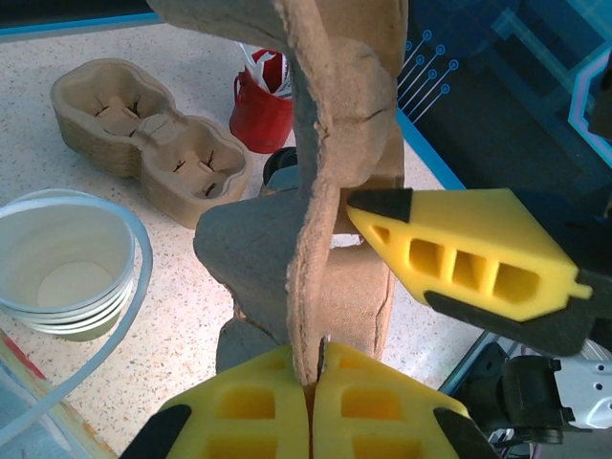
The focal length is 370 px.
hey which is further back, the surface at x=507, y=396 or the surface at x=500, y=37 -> The surface at x=500, y=37
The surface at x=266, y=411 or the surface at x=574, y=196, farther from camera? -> The surface at x=574, y=196
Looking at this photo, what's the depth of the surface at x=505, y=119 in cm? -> 62.6 cm
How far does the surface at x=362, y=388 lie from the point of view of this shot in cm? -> 6.9 cm
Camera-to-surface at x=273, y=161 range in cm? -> 41.4 cm
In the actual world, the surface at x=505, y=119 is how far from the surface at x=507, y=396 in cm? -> 44.4 cm
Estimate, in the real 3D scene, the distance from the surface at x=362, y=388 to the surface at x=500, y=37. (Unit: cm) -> 67.9 cm
